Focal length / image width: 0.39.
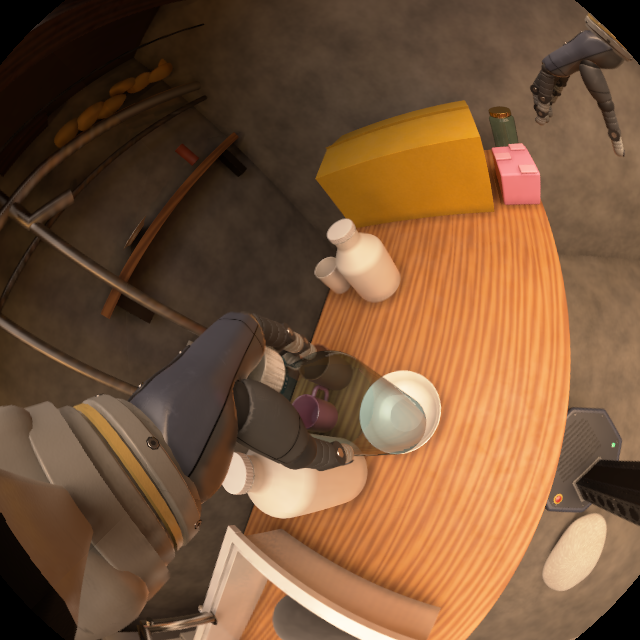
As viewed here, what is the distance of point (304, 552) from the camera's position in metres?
0.456

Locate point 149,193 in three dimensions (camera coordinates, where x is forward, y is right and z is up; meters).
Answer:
(0.965, -0.902, 0.669)

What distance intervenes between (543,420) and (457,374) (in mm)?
248

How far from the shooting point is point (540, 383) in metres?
0.383

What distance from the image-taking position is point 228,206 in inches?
53.39

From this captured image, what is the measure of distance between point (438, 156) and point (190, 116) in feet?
4.894

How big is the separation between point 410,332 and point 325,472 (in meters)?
0.425

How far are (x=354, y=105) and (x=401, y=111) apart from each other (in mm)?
236

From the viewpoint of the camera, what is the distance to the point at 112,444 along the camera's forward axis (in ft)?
0.132

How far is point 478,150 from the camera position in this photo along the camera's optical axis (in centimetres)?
46.8

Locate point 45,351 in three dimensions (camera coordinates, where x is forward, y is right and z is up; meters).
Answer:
(0.523, -1.076, -0.123)

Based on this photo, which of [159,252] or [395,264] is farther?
[159,252]

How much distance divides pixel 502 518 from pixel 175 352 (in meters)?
1.479

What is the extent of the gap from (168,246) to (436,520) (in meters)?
1.536

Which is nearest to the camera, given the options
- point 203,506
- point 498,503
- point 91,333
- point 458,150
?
point 498,503

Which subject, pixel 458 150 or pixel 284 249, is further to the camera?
pixel 284 249

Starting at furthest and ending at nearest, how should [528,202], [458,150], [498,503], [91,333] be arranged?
1. [91,333]
2. [528,202]
3. [458,150]
4. [498,503]

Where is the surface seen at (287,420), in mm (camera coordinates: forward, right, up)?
(99, -14, -43)

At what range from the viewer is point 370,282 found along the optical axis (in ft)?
2.200

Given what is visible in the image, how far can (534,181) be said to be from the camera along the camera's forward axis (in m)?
0.465

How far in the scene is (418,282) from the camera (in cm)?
70.0

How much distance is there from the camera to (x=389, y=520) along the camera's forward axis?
0.435 metres

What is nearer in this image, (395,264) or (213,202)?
(395,264)
